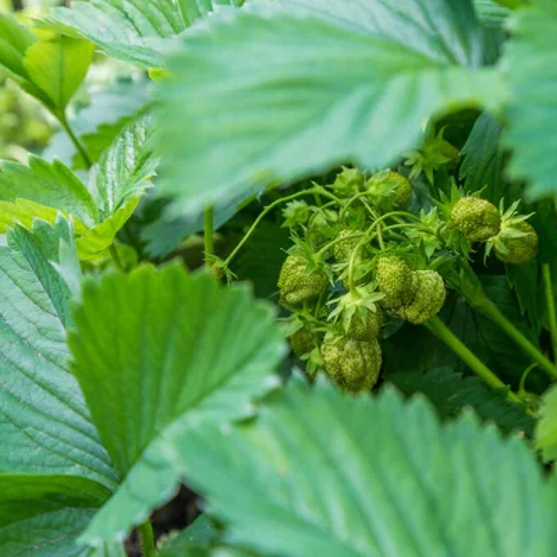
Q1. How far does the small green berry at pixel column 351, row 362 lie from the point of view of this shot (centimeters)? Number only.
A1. 41.7

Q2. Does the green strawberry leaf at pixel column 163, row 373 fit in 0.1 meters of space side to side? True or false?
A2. True

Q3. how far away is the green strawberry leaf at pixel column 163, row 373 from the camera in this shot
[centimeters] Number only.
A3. 34.5

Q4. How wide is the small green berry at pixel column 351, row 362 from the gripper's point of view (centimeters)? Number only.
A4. 2.1

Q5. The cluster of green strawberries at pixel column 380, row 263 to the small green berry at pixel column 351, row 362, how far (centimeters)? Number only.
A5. 3.3

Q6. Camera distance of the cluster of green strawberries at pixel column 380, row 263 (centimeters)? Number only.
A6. 41.2

